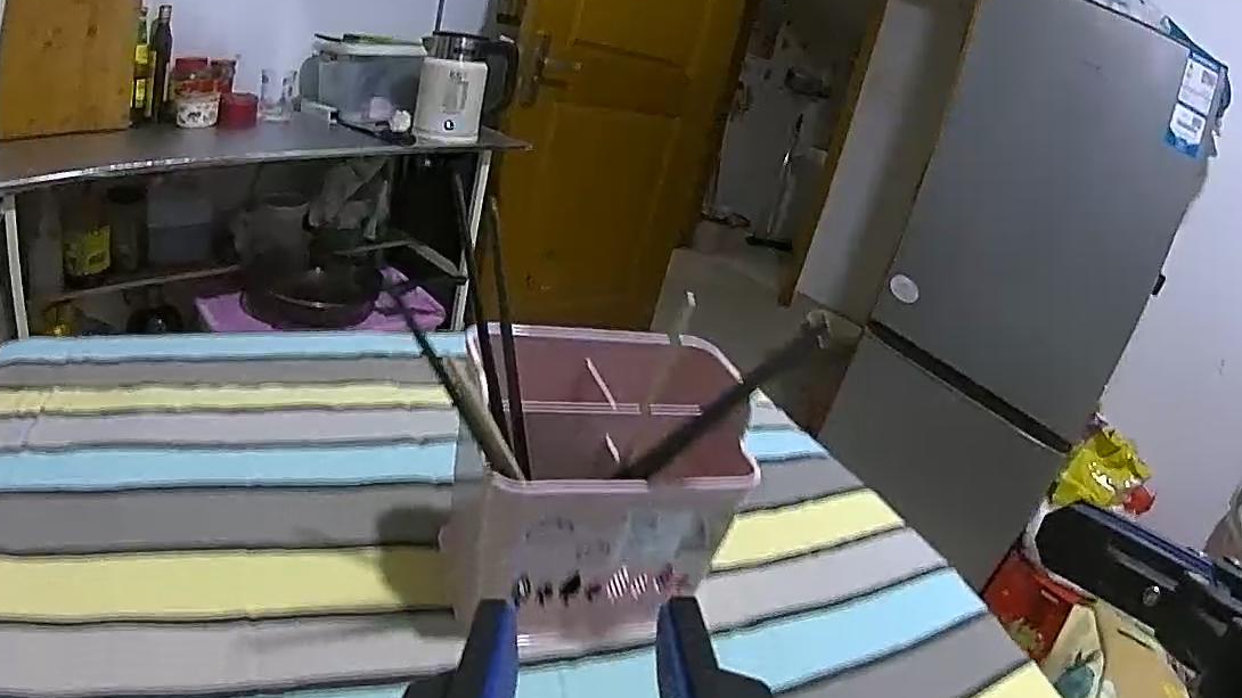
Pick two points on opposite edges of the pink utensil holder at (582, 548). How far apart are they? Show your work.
Physical span ≈ 17.1 cm
Edge pixels: (593, 634), (609, 332)
Span in the image = √((609 − 593)² + (634 − 332)²) = 302 px
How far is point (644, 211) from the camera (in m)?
2.096
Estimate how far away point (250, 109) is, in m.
1.280
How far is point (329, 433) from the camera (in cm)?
47.8
